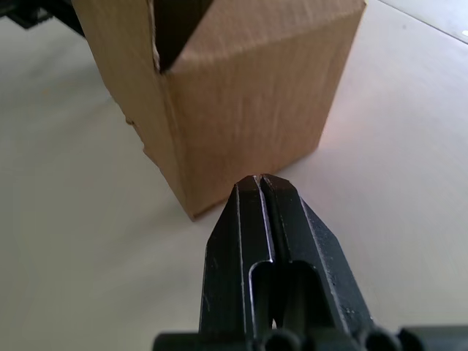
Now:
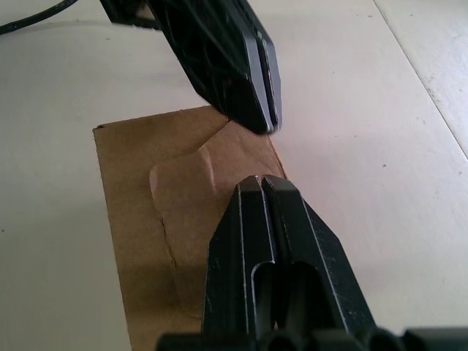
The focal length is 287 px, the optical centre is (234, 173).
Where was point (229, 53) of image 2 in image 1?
out of view
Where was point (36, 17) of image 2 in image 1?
out of view
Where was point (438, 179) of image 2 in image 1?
[379, 35]
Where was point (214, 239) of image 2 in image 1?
on the gripper
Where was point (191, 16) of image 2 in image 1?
out of view
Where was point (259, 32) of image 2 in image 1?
out of view
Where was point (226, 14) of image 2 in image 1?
out of view
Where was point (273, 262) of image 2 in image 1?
on the gripper
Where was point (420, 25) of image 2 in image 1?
out of view
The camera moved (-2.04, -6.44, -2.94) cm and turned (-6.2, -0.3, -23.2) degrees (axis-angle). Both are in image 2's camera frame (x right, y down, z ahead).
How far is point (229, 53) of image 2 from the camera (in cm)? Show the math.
Same point in image 1: out of view, so can't triangulate
Depth by eye ≈ 8.8 cm
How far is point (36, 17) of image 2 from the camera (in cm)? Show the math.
Same point in image 1: out of view, so can't triangulate
Depth by eye ≈ 22.4 cm
